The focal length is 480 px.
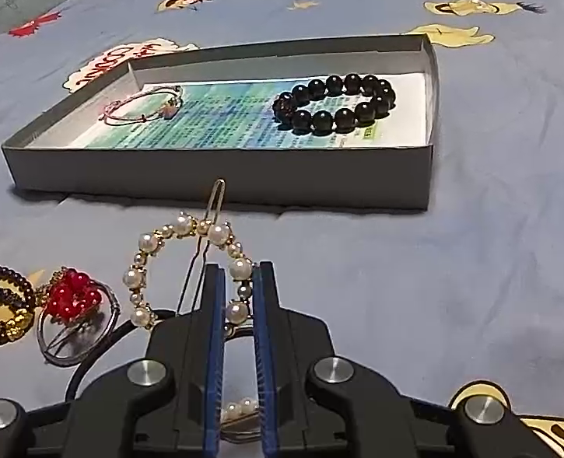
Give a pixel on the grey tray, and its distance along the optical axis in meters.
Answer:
[225,183], 0.259 meters

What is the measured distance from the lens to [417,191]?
0.232 metres

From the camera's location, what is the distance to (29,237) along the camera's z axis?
269mm

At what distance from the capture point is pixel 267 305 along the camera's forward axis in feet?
0.344

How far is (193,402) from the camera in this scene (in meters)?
0.078

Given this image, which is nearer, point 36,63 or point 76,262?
point 76,262

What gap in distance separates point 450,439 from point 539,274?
0.138m

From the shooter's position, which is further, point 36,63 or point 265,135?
point 36,63

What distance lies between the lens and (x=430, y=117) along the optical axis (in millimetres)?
292

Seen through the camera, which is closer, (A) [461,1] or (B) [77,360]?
(B) [77,360]

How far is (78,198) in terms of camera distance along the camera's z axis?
0.983 feet

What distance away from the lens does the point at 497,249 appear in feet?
0.660

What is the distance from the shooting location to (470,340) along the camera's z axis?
0.165m

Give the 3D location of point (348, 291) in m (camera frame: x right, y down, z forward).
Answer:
(0.028, 0.027, 0.199)

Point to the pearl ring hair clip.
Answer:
(190, 269)

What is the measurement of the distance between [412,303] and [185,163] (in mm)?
145

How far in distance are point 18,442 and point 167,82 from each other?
429mm

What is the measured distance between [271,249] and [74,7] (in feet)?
2.841

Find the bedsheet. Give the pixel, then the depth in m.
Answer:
[551, 199], 0.224 m

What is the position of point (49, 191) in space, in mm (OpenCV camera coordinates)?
(-166, -24, 314)
